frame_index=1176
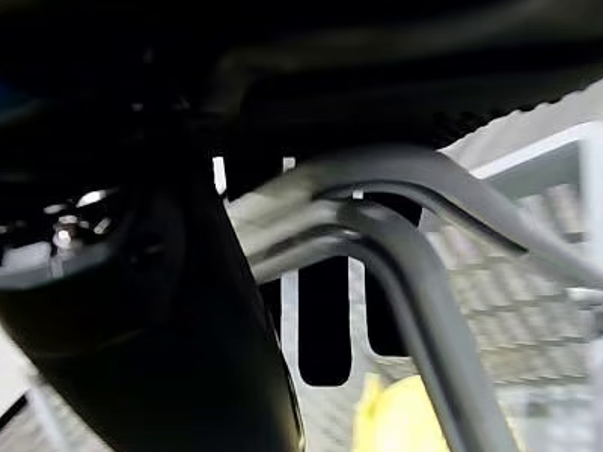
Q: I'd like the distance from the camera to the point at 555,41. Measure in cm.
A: 5.9 centimetres
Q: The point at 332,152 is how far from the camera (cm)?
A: 8.0 centimetres
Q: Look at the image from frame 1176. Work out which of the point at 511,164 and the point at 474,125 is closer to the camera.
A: the point at 474,125
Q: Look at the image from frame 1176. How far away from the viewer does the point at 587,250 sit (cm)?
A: 21.7 centimetres
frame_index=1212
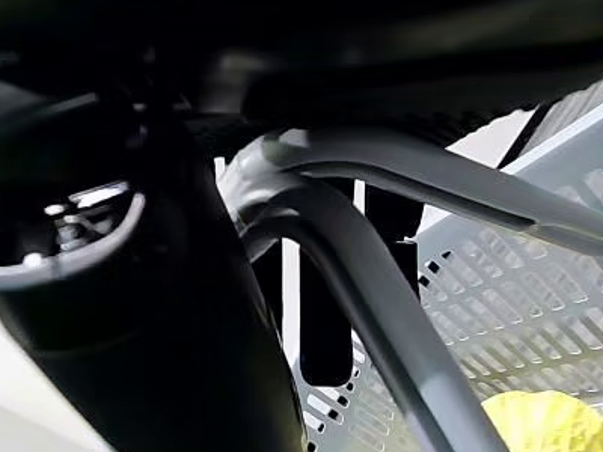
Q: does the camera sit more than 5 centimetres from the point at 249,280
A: yes
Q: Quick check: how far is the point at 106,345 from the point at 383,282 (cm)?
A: 4.3 centimetres
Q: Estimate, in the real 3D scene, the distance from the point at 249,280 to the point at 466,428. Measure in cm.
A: 4.2 centimetres
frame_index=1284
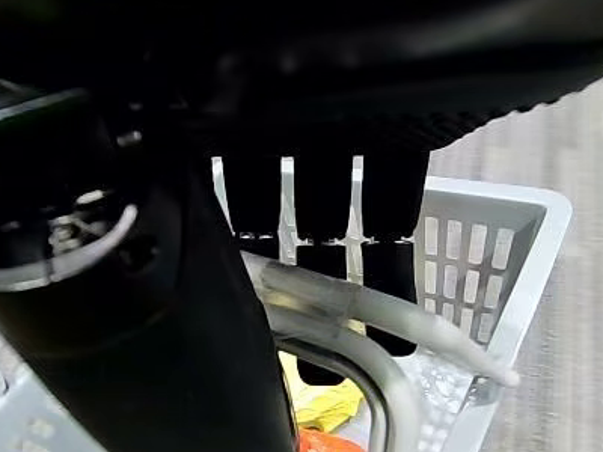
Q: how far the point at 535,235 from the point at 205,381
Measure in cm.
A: 29.7 centimetres
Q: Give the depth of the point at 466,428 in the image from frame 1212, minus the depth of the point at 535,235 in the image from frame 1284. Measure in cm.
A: -24.1 centimetres
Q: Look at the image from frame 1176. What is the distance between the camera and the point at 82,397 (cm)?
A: 6.2 centimetres
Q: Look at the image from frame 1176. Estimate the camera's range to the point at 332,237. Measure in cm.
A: 7.9 centimetres
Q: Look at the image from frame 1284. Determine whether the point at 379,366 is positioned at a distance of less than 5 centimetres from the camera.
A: no
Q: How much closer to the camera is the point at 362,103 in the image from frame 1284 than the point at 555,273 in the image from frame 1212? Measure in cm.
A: 22.8 centimetres
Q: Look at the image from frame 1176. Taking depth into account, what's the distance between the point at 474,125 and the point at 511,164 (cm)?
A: 20.7 centimetres
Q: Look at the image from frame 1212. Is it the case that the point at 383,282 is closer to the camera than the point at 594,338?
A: yes
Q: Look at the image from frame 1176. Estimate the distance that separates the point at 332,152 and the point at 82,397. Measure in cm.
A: 5.5 centimetres
